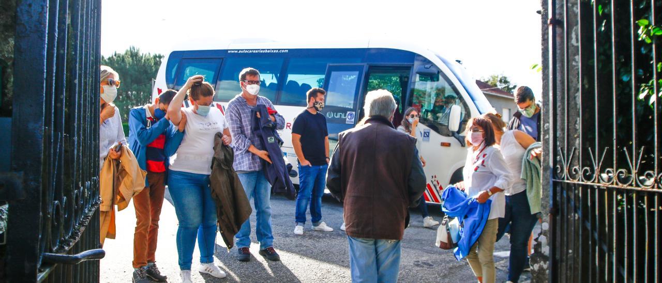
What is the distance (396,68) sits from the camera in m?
9.64

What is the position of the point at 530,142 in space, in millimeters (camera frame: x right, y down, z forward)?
(1820, 12, 5043)

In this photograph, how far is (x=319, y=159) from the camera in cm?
726

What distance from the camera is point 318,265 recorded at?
5680 mm

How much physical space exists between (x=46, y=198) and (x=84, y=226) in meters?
0.76

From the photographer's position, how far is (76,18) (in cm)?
215

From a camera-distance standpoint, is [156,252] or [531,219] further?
[156,252]

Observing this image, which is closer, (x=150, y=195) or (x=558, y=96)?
(x=558, y=96)

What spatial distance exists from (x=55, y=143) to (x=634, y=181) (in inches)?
103

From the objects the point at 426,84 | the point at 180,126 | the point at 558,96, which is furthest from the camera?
the point at 426,84

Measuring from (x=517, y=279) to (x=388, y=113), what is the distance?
6.74ft

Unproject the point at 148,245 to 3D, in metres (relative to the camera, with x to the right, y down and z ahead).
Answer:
(-1.66, 0.94, 5.03)

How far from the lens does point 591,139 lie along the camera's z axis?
3.41 m

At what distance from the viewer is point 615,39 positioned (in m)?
2.96

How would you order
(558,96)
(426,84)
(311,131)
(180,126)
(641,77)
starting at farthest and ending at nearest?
(426,84)
(311,131)
(180,126)
(558,96)
(641,77)

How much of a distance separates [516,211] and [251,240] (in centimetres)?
327

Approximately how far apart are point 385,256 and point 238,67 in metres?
8.21

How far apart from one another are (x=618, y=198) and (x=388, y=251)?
58.9 inches

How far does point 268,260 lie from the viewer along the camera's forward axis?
228 inches

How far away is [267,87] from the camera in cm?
1101

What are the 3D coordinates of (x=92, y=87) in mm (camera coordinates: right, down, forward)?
(-1154, -264, 2678)

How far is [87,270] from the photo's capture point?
266 cm
